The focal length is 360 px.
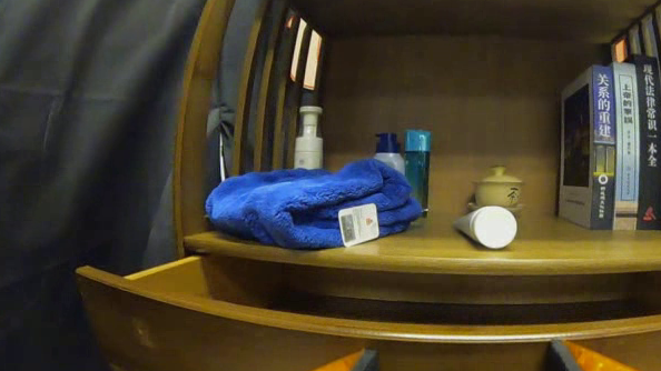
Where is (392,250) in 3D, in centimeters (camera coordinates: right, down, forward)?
(5.0, 6.2, 29.6)

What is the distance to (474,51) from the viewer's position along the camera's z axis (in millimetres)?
598

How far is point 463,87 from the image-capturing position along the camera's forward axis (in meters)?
0.61

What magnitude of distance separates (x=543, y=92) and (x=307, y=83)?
16.65 inches

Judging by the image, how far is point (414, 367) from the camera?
5.43 inches

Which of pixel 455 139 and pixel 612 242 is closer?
pixel 612 242

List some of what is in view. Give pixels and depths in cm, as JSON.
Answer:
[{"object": "folded blue towel", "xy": [305, 203], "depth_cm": 28.2}, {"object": "countertop", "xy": [583, 251], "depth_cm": 25.6}, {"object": "white pump bottle", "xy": [307, 139], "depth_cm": 57.4}, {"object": "small lidded pot", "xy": [497, 187], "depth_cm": 49.0}]

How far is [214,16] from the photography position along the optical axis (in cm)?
35.8

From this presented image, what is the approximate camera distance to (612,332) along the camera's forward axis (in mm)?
110

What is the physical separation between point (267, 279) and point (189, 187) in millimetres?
169

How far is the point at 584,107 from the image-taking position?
1.318 ft

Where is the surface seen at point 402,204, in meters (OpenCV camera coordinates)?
(0.075, 0.024, 0.379)

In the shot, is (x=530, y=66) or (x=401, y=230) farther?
(x=530, y=66)

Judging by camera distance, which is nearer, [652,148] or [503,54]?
[652,148]

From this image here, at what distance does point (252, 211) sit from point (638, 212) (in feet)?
1.48

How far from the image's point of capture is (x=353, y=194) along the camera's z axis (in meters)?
0.32

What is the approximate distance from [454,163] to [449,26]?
0.29 meters

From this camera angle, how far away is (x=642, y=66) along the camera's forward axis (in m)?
0.33
